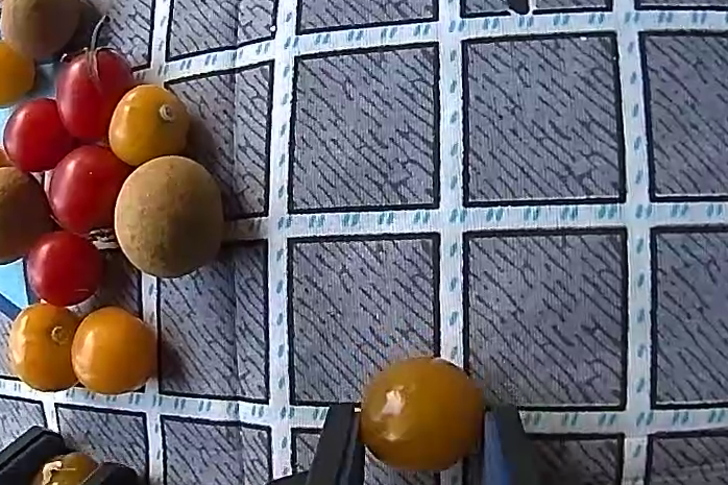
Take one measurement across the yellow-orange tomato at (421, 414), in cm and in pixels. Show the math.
True size ≈ 2.3 cm
Edges: (411, 472), (433, 356)
Size in pixels = √((433 - 411)² + (472 - 356)²) = 118 px
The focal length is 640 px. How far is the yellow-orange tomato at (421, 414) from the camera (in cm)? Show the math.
Distance from the camera = focal length · true size / size in pixels = 640 · 2.3 / 118 = 12.5 cm
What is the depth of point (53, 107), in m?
0.152
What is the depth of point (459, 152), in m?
0.140
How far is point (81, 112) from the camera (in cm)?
14.5
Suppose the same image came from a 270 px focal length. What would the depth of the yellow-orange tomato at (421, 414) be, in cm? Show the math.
Distance from the camera = focal length · true size / size in pixels = 270 · 2.3 / 118 = 5.3 cm
